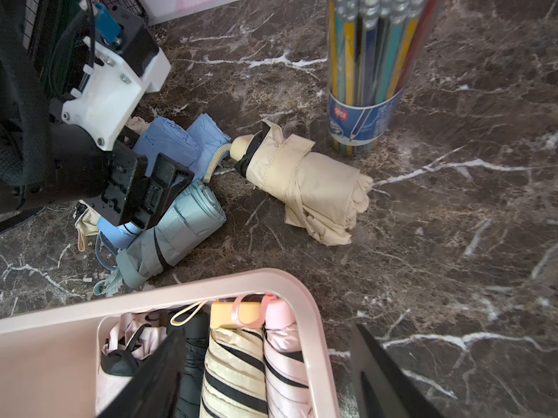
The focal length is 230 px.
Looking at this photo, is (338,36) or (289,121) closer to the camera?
(338,36)

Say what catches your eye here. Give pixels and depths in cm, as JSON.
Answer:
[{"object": "cream umbrella", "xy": [307, 180], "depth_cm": 24.9}, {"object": "blue umbrella", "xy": [173, 139], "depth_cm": 26.1}, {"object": "pale pink storage box", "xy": [148, 296], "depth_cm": 15.7}, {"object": "mint umbrella", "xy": [175, 228], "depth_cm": 28.1}, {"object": "pencil container", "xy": [368, 72], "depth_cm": 17.3}]

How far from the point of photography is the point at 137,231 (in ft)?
0.946

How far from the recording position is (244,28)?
37.1cm

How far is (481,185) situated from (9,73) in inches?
15.08

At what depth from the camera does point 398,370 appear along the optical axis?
76mm

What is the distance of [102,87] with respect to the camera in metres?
0.158

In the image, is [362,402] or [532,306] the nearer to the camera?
[362,402]

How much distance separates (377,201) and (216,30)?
1.177ft

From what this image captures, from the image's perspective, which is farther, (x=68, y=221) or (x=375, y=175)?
(x=68, y=221)

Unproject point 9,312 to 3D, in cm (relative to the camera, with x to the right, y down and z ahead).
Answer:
(-46.3, 16.5, 35.2)

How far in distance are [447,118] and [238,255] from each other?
0.952 feet

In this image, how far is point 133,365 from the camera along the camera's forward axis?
0.758ft

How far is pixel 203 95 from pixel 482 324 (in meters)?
0.431

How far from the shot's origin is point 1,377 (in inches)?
7.01

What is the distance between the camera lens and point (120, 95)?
6.40 inches

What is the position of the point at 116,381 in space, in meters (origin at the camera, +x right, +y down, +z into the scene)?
(-0.168, 0.166, 0.224)

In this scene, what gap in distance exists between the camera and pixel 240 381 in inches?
7.87
